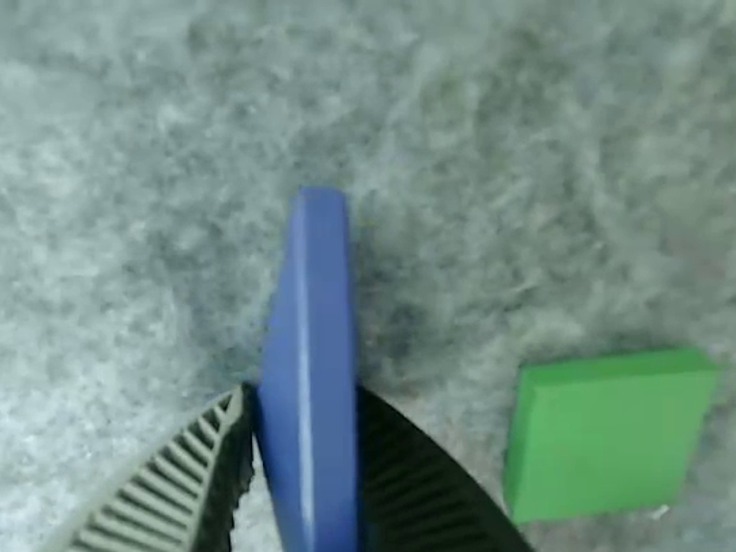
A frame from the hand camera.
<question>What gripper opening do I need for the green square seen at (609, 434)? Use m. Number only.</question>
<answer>0.036</answer>
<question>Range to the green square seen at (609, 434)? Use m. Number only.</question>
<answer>0.119</answer>
